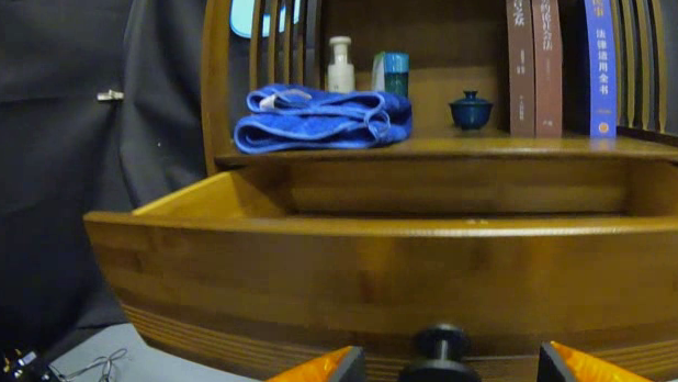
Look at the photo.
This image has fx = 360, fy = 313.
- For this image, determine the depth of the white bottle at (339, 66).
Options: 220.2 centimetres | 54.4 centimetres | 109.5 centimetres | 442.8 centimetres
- 54.4 centimetres
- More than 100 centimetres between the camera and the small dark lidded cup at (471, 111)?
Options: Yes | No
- No
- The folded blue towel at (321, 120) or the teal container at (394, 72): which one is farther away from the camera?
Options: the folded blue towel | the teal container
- the teal container
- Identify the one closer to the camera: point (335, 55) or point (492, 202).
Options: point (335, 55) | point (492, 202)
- point (492, 202)
